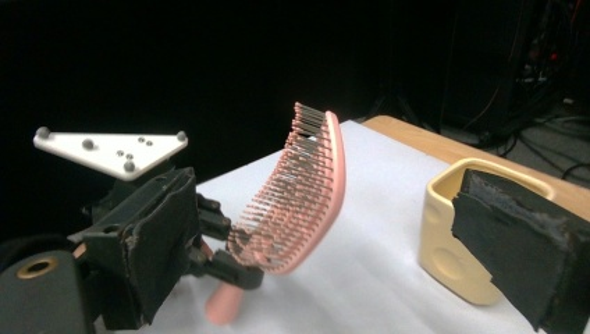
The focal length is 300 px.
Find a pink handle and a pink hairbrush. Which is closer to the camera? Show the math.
Pink handle: pixel (221, 308), depth ~ 25.8 cm
Pink hairbrush: pixel (278, 230), depth ~ 19.2 cm
Comparison: 19.2 < 25.8
Closer to the camera: pink hairbrush
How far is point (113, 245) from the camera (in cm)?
6.0
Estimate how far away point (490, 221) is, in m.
0.078
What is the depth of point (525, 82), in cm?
146.3
